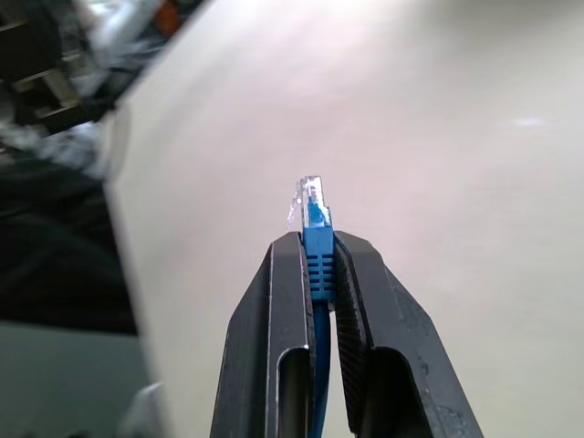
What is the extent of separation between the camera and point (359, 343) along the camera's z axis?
0.062m

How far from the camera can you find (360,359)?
62mm

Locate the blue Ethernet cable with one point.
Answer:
[316, 250]

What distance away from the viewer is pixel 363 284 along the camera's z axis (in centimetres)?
7.1

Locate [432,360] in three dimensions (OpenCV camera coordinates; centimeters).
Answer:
(2.4, 2.4, 5.9)

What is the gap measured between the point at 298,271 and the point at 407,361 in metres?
0.027

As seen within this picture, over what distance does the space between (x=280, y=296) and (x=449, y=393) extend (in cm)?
3.2

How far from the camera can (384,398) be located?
0.063 metres

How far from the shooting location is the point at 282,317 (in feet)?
0.211

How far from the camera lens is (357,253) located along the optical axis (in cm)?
8.0

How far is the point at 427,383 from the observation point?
5.6cm

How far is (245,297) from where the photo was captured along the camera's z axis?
2.85 inches

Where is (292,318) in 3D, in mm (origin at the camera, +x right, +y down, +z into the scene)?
(1, 18, 64)
